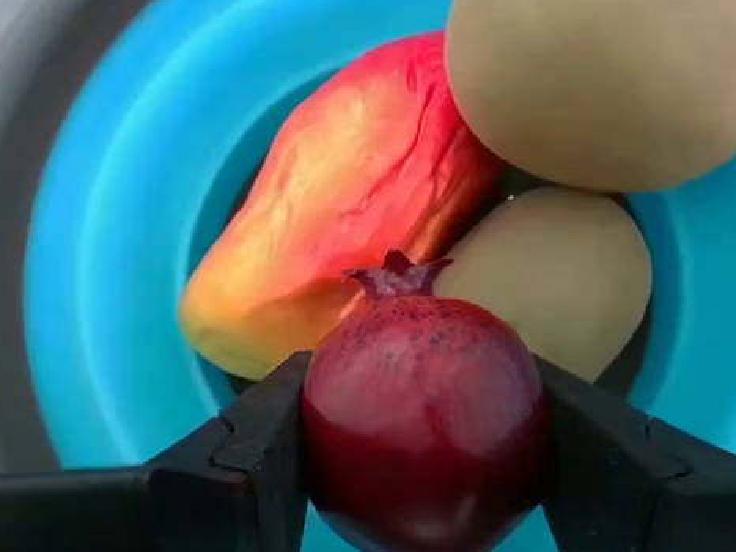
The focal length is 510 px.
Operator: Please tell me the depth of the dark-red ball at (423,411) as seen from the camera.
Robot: 0.079 m.
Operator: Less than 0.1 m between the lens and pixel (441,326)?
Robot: Yes.
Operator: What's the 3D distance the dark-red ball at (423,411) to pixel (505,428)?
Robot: 0.013 m.
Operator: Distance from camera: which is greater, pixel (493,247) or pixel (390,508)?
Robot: Pixel (493,247).
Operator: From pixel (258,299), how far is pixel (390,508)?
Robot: 0.064 m.
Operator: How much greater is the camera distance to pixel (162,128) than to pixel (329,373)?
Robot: 0.056 m.
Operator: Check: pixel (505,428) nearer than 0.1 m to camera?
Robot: Yes.
